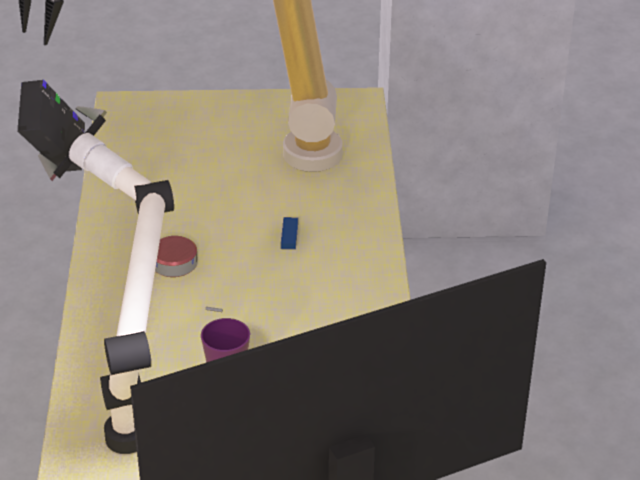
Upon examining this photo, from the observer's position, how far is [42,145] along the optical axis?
2.491 meters

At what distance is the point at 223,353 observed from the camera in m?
2.344

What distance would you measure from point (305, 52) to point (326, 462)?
1.028m

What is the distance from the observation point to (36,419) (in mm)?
3587

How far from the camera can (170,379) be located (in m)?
1.740

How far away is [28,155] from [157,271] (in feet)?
6.349

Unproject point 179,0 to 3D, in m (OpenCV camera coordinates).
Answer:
(-0.497, -0.846, 5.205)

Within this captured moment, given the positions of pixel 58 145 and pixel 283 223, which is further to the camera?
pixel 283 223

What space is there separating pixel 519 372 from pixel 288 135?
1.047m

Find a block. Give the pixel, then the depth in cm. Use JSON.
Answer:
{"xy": [289, 233], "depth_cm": 272.0}

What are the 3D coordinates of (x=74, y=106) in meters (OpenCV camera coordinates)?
(-0.778, -0.423, 4.669)

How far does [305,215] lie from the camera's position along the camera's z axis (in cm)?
278.7

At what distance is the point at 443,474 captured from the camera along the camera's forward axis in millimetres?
2083

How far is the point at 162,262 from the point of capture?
2622mm

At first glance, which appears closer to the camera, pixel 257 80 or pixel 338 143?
pixel 338 143

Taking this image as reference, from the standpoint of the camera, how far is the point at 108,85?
4.767m

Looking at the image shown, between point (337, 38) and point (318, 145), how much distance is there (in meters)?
2.181

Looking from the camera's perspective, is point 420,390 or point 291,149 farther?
point 291,149
